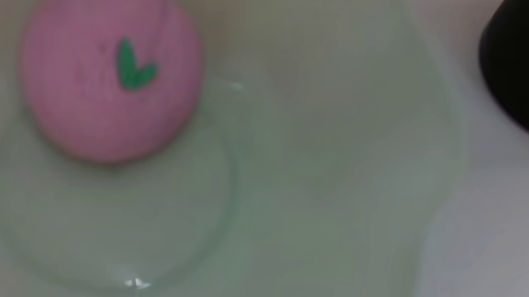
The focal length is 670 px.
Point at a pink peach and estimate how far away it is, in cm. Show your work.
Position in the image: (111, 67)
Endpoints: (35, 12), (182, 125)
Apparent span = sqrt((182 - 35)**2 + (125 - 12)**2) = 185 px
Physical span ~ 6.3 cm
Distance from the camera = focal length * physical span / apparent span = 670 * 6.3 / 185 = 22.8 cm
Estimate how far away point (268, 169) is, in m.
0.259
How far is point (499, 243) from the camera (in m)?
0.257
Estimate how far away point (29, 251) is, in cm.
23.9
